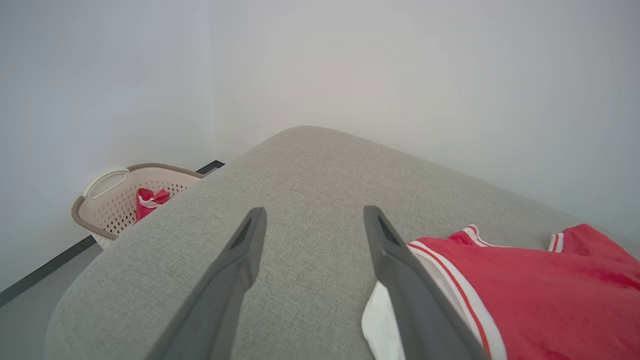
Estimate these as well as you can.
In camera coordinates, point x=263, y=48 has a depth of 634 mm.
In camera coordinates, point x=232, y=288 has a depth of 70 mm.
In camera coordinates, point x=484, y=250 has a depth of 235 mm.
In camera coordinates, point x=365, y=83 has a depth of 580 mm.
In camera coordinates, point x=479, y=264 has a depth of 211 mm.
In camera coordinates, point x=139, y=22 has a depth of 525 mm.
